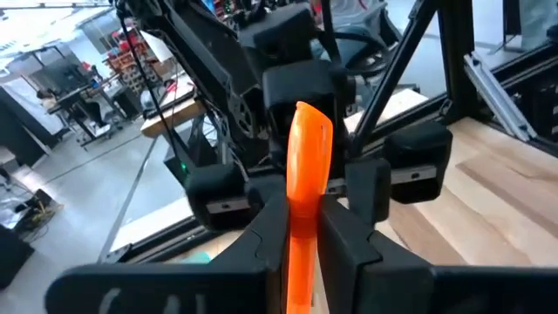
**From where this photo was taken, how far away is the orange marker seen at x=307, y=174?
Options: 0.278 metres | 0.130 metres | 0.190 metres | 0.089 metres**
0.089 metres

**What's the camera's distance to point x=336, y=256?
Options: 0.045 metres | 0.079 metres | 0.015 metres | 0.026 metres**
0.079 metres

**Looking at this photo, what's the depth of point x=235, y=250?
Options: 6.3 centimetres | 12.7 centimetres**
6.3 centimetres

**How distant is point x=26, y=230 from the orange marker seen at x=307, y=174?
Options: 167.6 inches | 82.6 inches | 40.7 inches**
167.6 inches

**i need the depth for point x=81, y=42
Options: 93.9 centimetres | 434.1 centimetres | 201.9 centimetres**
434.1 centimetres

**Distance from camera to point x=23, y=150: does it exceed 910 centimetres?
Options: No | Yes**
No

